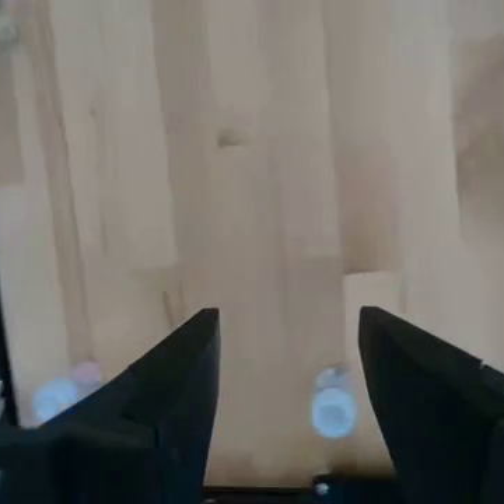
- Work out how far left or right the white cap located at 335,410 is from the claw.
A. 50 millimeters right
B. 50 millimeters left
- A
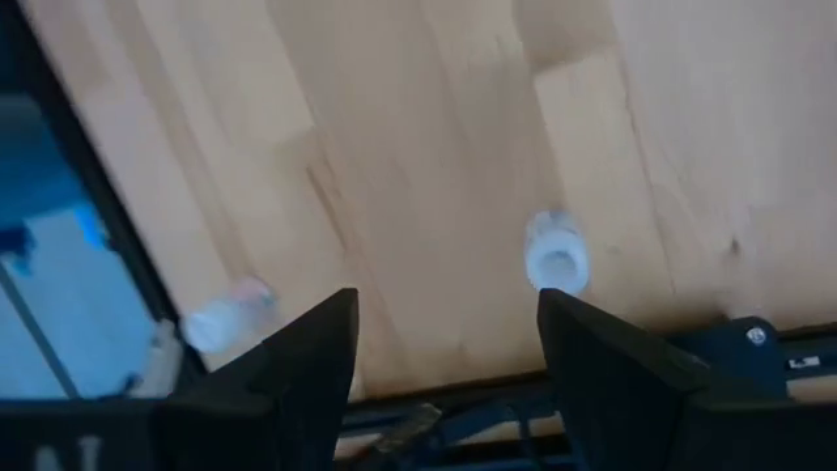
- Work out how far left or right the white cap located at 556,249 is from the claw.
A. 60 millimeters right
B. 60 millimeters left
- A
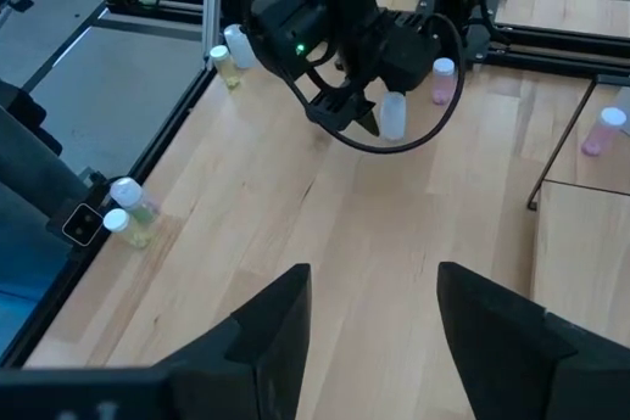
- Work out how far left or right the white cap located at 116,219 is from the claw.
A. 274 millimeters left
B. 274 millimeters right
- A
